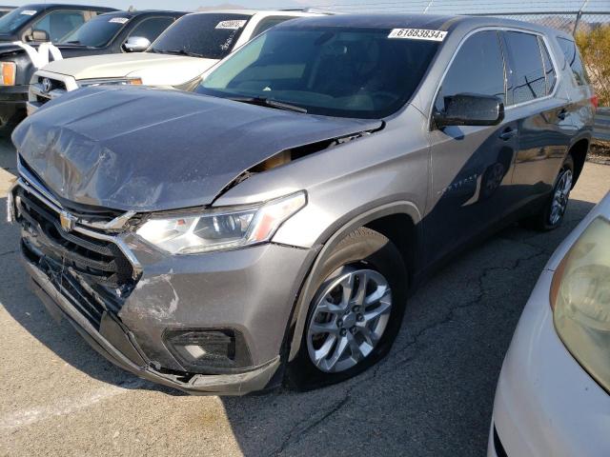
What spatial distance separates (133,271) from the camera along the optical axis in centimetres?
215

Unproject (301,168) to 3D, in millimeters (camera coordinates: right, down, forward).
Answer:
(-14, -247, 2301)

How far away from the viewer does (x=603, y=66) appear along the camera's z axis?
900 cm

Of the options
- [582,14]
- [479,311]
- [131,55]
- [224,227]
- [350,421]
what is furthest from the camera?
[582,14]

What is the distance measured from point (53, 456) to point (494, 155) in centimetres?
286

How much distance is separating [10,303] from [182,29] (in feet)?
15.1

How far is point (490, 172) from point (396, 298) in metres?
1.12

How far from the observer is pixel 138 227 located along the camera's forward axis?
215 centimetres

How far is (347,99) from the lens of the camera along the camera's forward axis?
10.1ft

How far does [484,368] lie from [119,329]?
193cm

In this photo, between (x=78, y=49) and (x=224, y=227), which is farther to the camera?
(x=78, y=49)

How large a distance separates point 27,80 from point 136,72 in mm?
1897

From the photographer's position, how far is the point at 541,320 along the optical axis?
1823mm

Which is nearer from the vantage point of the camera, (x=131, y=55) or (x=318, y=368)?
(x=318, y=368)

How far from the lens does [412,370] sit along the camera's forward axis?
2.98 meters

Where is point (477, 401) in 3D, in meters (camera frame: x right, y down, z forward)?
(0.85, 0.85, 2.77)

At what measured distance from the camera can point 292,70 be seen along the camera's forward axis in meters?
3.48

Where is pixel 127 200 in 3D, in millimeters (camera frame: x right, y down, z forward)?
(-685, -108, 2168)

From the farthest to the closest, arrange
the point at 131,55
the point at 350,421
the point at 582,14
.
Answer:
the point at 582,14, the point at 131,55, the point at 350,421

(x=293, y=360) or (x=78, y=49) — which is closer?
(x=293, y=360)

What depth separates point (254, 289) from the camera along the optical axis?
7.05ft

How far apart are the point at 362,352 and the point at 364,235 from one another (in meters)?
0.66

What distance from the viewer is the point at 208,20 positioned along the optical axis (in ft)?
22.6
